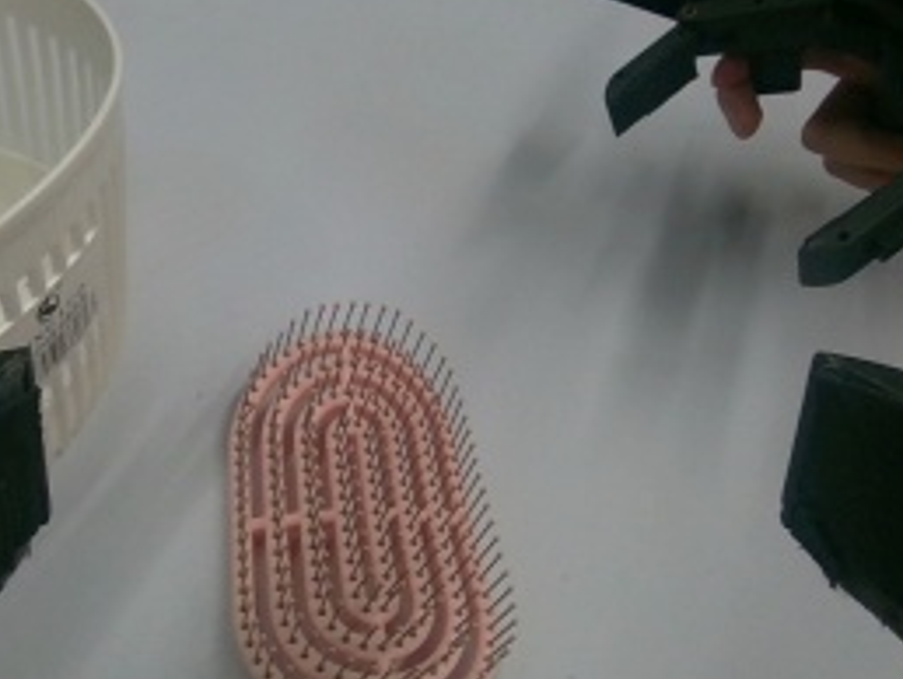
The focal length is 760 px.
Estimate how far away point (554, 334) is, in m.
0.295
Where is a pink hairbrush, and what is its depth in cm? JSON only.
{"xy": [376, 624], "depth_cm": 19.7}
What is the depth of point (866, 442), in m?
0.076
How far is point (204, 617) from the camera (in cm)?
20.7
